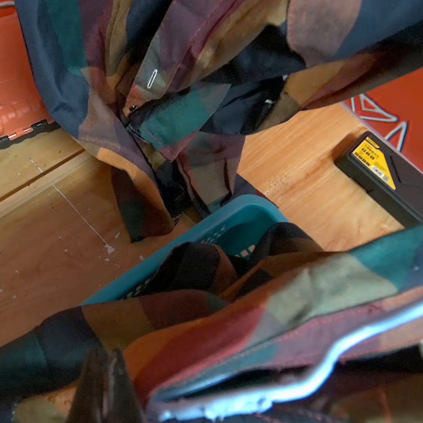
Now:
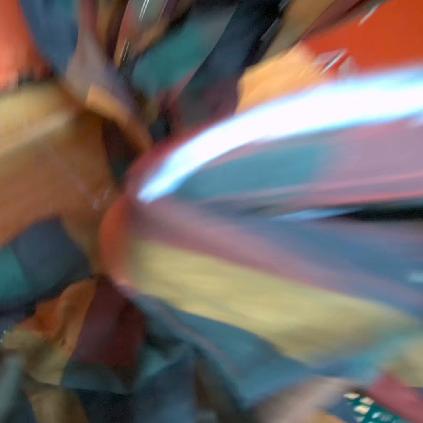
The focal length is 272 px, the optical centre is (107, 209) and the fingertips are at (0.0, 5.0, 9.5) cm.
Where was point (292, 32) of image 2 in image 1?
[291, 103]
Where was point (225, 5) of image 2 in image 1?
[221, 81]
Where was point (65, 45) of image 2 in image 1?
[76, 113]
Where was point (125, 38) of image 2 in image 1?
[132, 103]
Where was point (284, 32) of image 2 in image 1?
[284, 101]
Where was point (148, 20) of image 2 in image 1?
[155, 89]
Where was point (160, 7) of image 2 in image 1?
[166, 83]
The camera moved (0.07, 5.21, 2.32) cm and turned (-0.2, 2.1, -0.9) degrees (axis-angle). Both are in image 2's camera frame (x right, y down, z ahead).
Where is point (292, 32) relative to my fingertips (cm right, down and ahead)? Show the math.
In image 1: (291, 103)
Lens distortion: small
Corrected for the turn = (291, 103) rotated by (0.2, -2.1, 0.9) degrees = (279, 107)
Disparity in y = 107 − 32 = 75 px
Pixels from centre = 107 − 209 = -102 px
Depth = (focal length × move down − pixels from centre × move ahead) ÷ disparity = (272 × 5.21 − (-102) × 2.32) ÷ 75 = (1417.12 − (-236.64)) ÷ 75 = 1653.76 ÷ 75 = 22.1 cm
Right of the camera ≈ 15.0 cm
Down from the camera ≈ -13.5 cm
From the fingertips = (right, down, depth) − fingertips = (15.0, -13.5, 22.1) − (0.0, 5.0, 9.5) = (15.0, -18.5, 12.6) cm
Between the fingers? no
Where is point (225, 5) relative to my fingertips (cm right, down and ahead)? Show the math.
In image 1: (221, 81)
Lens distortion: small
Corrected for the turn = (221, 81) rotated by (0.2, -2.1, 0.9) degrees = (212, 83)
Disparity in y = 83 − 5 = 78 px
Pixels from centre = 83 − 209 = -126 px
Depth = (focal length × move down − pixels from centre × move ahead) ÷ disparity = (272 × 5.21 − (-126) × 2.32) ÷ 78 = (1417.12 − (-292.32)) ÷ 78 = 1709.44 ÷ 78 = 21.9 cm
Right of the camera ≈ 9.5 cm
Down from the camera ≈ -15.4 cm
From the fingertips = (right, down, depth) − fingertips = (9.5, -15.4, 21.9) − (0.0, 5.0, 9.5) = (9.5, -20.4, 12.4) cm
Between the fingers? no
